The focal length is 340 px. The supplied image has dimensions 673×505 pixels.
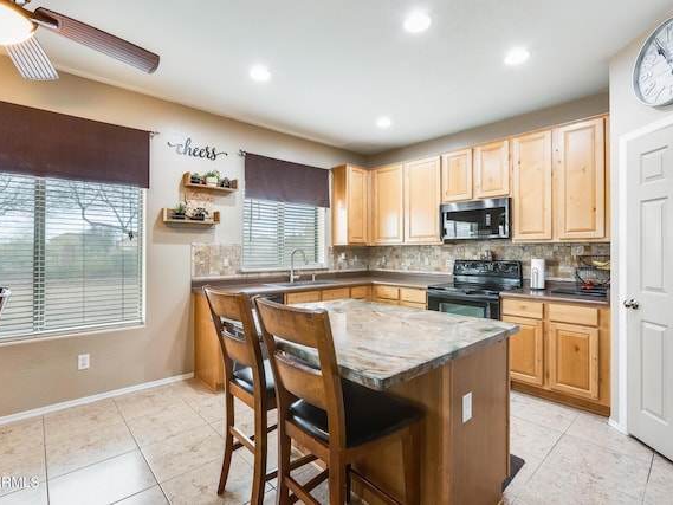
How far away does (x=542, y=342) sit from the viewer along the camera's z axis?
3.03 meters

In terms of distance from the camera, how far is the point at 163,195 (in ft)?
11.1

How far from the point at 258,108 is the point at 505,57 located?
2328 millimetres

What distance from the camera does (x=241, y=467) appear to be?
207 cm

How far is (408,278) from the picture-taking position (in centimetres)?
474

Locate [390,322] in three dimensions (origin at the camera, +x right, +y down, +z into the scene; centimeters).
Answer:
(29, 37, 183)

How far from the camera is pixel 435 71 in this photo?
2.88 m

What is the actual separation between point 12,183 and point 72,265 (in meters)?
0.76

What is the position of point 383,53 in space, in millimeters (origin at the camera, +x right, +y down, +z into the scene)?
(361, -1514, 2610)

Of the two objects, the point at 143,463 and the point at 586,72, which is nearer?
the point at 143,463

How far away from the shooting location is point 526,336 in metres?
3.12

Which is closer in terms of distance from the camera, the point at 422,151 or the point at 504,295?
the point at 504,295

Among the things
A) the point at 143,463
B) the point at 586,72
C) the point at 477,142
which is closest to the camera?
the point at 143,463

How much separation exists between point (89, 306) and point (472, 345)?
10.6 ft

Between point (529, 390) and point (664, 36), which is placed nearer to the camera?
point (664, 36)

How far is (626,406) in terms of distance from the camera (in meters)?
2.45

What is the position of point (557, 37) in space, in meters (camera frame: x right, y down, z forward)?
(1.54, -1.50, 2.40)

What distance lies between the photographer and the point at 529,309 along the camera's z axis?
310cm

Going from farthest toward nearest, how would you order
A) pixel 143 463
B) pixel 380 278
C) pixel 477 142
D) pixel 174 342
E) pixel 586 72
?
pixel 380 278 > pixel 477 142 > pixel 174 342 > pixel 586 72 > pixel 143 463

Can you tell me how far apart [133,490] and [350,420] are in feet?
4.75

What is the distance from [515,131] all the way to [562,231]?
1.33m

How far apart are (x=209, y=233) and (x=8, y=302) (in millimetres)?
1696

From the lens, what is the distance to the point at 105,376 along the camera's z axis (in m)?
3.05
